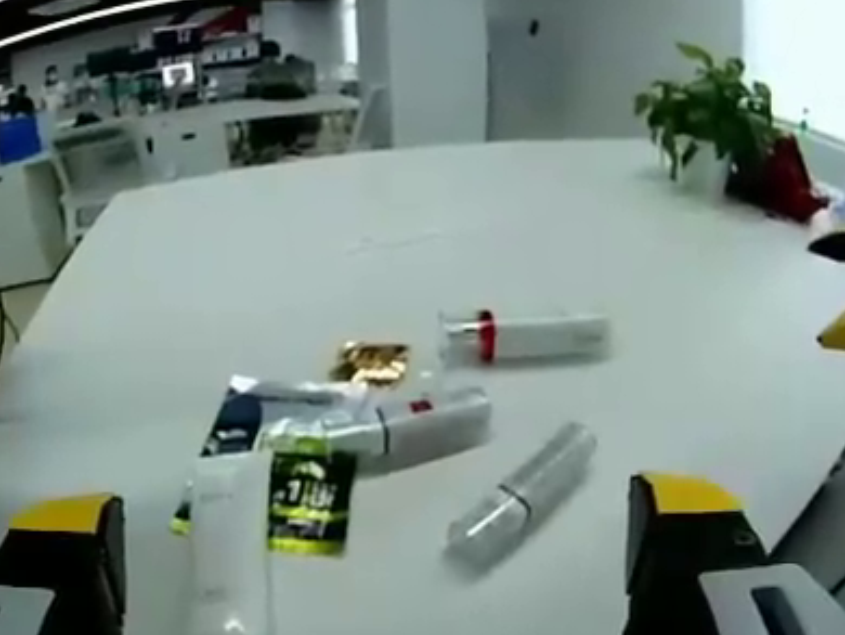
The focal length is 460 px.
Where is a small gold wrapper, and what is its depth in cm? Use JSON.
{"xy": [362, 363], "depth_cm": 41.1}
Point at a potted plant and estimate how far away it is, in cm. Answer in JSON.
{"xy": [718, 111], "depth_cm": 73.2}
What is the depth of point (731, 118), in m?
0.719
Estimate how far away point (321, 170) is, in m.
1.070
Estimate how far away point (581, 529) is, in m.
0.238
